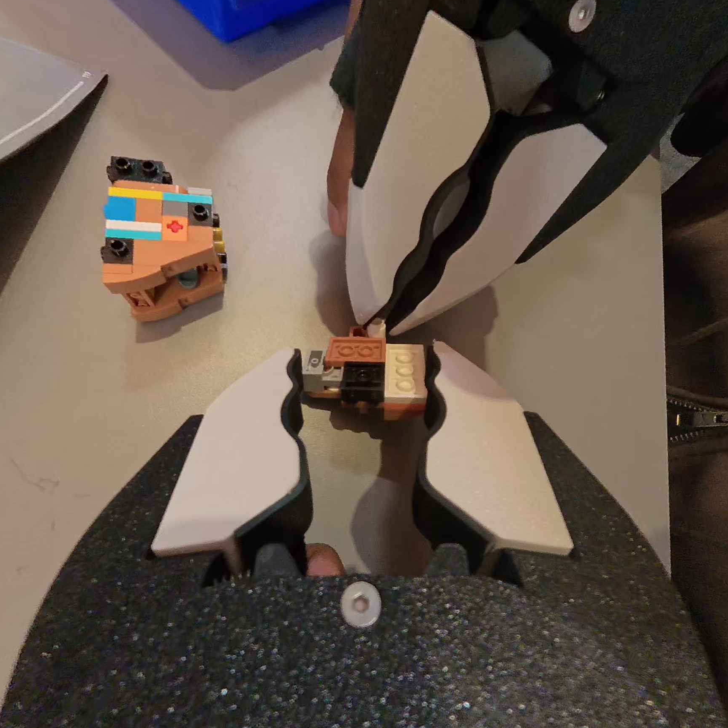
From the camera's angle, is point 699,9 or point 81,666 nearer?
point 81,666

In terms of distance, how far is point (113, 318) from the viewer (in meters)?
0.135

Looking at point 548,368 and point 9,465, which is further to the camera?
point 548,368

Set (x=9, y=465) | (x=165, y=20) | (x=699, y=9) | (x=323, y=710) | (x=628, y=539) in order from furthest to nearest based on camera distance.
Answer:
(x=165, y=20)
(x=9, y=465)
(x=699, y=9)
(x=628, y=539)
(x=323, y=710)

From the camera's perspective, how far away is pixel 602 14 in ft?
0.265

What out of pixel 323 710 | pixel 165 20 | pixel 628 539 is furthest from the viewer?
pixel 165 20

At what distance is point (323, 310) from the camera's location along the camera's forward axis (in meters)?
0.160

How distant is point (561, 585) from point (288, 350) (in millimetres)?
97

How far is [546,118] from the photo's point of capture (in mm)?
102

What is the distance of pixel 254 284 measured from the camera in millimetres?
155

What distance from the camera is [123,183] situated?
117 millimetres

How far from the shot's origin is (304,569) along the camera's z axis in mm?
116

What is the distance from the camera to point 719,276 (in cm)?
20.7

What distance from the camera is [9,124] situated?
0.129 m

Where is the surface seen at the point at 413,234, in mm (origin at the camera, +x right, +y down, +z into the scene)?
(16, -43, 113)

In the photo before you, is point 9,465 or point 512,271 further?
point 512,271

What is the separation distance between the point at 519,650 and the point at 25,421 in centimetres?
15.8

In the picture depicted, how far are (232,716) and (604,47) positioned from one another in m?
0.147

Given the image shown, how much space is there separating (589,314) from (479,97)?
6.32 inches

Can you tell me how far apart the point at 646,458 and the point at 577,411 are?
0.048m

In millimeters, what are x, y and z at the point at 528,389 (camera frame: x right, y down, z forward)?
(87, 13, 178)

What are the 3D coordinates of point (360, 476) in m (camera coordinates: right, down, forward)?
(-0.002, 0.048, 0.143)

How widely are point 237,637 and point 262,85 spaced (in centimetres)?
24.0
